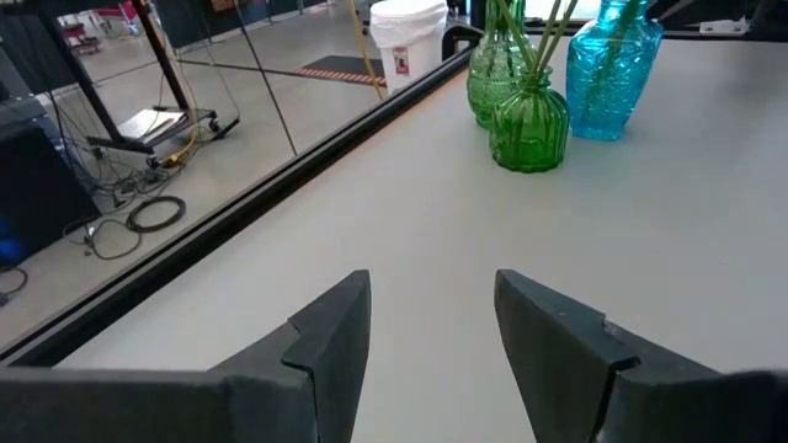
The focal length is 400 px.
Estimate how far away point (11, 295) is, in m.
1.746
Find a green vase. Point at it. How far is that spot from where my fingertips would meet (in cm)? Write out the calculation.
Where the fingertips would meet: at (434, 295), depth ≈ 11.0 cm
Green vase: at (530, 129), depth ≈ 33.8 cm
Forward = object depth - fingertip depth = 33.8 - 11.0 = 22.8 cm
Right of the fingertips ≈ 10.3 cm
Down from the fingertips ≈ -10.1 cm
Straight-line distance = √(forward² + right² + down²) = √(22.8² + 10.3² + (-10.1)²) = 27.0 cm
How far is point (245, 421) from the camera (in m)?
0.039
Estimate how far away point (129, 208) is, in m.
2.254
